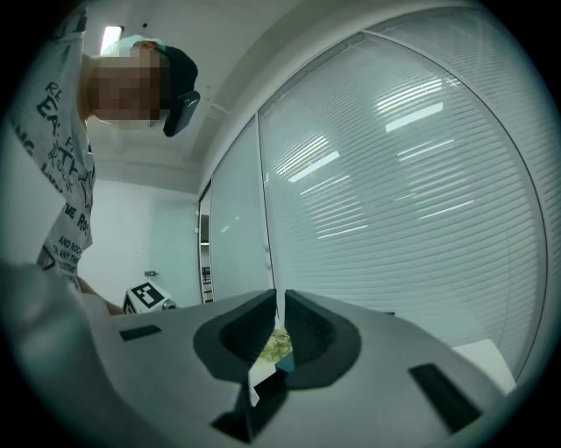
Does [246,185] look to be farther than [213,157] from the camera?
No

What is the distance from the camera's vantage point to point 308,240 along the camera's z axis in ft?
1.783

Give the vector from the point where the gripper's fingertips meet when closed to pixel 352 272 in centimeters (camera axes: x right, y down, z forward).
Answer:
(24.7, 11.1, 29.4)

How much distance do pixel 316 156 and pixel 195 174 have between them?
2.841 meters

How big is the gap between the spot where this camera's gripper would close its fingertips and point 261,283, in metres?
0.685

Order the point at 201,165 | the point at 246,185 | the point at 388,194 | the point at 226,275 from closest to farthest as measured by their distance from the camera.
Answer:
the point at 388,194, the point at 246,185, the point at 226,275, the point at 201,165

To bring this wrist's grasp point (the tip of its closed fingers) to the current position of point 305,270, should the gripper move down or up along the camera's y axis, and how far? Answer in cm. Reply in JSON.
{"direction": "down", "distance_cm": 14.7}

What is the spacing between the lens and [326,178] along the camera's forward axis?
0.500 meters

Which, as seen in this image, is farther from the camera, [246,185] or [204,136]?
[204,136]

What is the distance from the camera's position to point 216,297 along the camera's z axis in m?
1.224

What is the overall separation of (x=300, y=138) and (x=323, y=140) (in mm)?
153

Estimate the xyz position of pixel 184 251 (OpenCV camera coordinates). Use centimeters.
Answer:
(-163.3, 46.2, 189.6)

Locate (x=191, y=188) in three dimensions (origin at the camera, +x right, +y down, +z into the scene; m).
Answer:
(-1.801, -0.710, 2.282)

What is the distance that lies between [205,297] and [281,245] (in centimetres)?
221.6

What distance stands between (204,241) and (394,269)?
101.95 inches

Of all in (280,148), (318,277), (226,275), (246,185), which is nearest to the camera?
(318,277)

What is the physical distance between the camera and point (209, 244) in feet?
4.776

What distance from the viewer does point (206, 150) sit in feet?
8.064

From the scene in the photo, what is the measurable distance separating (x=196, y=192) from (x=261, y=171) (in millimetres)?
2215

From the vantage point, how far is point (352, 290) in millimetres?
392

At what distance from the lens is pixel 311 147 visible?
0.561 meters

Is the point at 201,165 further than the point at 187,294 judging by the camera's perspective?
Yes

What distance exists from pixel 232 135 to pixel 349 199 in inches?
60.49

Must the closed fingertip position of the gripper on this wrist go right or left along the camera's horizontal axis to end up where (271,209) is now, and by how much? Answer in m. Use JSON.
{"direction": "left", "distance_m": 0.052}

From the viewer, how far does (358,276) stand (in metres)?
0.385

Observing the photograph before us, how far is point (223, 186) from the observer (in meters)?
1.303

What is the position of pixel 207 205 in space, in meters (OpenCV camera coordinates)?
(-1.402, -0.356, 2.274)
